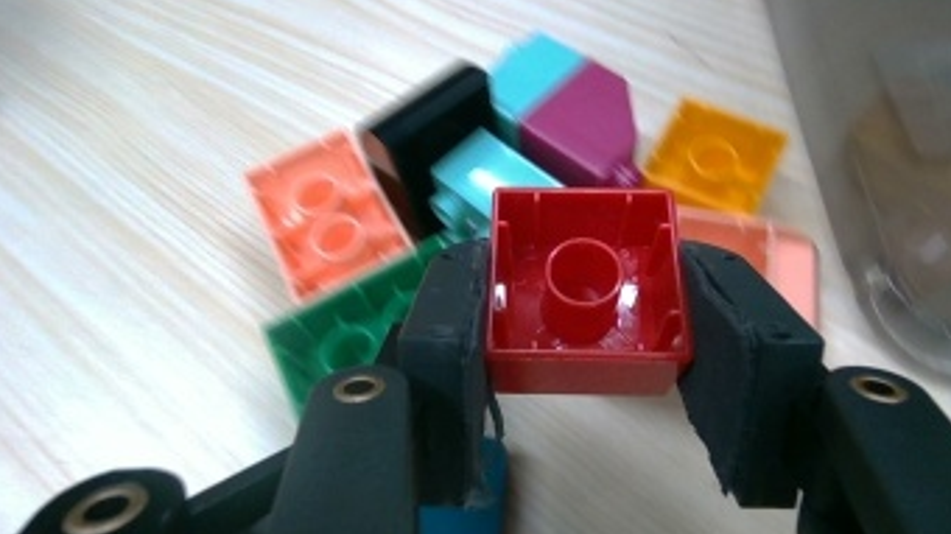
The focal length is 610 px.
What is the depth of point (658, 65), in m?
0.213
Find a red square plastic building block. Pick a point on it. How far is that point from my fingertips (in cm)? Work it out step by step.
Where the fingertips would meet: at (578, 283), depth ≈ 11.2 cm
Red square plastic building block: at (585, 325), depth ≈ 9.5 cm
Forward = object depth − fingertip depth = 9.5 − 11.2 = -1.7 cm
Right of the fingertips ≈ 0.0 cm
Down from the fingertips ≈ 0.6 cm
Distance = √(forward² + right² + down²) = √((-1.7)² + 0.0² + 0.6²) = 1.8 cm
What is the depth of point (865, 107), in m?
0.197
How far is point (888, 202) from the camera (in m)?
0.178
